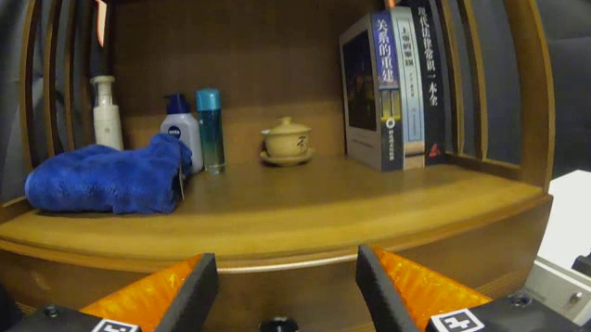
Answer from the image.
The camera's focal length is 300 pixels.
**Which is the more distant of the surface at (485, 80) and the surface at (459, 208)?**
The surface at (485, 80).

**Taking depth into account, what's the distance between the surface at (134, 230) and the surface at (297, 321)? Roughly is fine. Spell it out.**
Sixteen centimetres.

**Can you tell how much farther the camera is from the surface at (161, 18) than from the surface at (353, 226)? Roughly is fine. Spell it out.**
Twenty-four centimetres.

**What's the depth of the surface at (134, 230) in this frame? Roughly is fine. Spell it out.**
Twenty-four centimetres.

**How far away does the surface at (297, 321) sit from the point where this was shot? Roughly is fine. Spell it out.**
Twenty centimetres.

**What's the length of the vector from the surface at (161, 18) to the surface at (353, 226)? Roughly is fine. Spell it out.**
Fifty-four centimetres.

